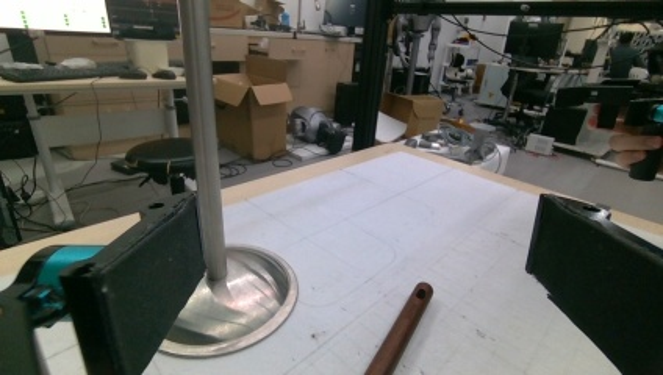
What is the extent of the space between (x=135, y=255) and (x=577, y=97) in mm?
482

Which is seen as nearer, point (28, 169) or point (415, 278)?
point (415, 278)

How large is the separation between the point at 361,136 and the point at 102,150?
1.812 m

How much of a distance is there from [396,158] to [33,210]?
5.807ft

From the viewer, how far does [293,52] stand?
10.128 ft

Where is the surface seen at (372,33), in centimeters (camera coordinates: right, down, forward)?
(17.9, -67.2, 147.4)

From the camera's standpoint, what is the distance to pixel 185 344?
0.263 metres

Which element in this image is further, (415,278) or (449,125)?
(449,125)

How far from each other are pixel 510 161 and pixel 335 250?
3.107 m

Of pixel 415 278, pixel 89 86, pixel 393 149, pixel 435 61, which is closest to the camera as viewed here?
pixel 415 278

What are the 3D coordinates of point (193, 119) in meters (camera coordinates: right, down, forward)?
(-0.100, -0.049, 0.245)

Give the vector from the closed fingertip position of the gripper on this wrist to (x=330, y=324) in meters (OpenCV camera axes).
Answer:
(-0.011, 0.112, 0.182)

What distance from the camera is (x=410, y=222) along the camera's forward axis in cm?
47.3

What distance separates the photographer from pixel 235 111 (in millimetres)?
2474

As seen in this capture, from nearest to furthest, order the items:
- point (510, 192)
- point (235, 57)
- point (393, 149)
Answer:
point (510, 192)
point (393, 149)
point (235, 57)

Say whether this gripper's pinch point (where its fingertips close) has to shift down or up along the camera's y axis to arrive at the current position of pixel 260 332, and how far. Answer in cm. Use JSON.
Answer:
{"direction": "down", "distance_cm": 11.3}

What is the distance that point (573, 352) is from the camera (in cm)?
28.7

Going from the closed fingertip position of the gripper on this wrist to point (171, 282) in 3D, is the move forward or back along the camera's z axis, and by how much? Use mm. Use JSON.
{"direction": "back", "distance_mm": 42}

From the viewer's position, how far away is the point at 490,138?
2479 millimetres

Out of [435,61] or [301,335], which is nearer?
[301,335]

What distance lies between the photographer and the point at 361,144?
1.693 meters

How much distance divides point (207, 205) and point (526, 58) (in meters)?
4.677

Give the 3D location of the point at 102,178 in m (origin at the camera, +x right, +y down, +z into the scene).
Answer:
(-1.376, -0.052, 2.021)

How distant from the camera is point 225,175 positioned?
222.0 centimetres

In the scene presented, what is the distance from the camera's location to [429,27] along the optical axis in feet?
12.024

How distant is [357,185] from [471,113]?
4.221 meters

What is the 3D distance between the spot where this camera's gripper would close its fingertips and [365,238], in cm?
32.1
